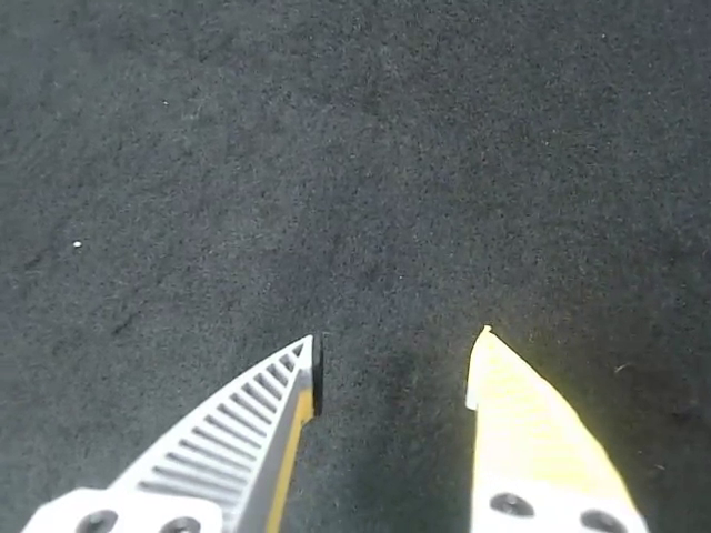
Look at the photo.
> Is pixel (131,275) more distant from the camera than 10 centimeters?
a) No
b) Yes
b
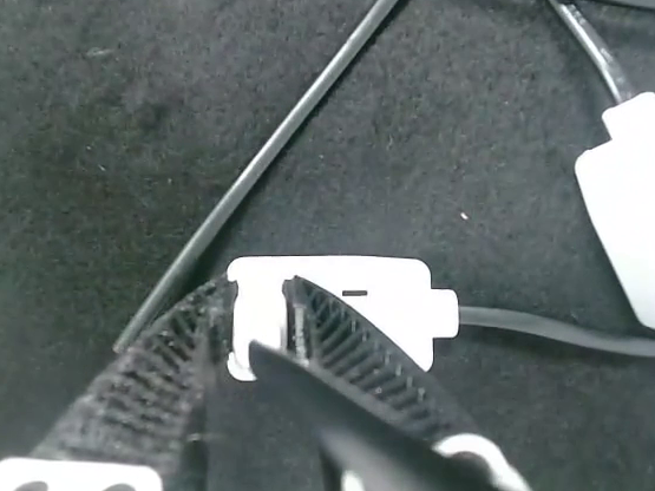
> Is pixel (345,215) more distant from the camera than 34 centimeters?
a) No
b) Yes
a
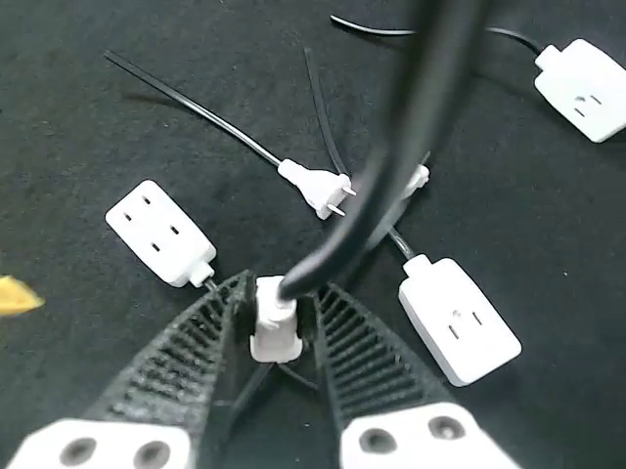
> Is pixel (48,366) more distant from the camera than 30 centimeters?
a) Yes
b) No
b
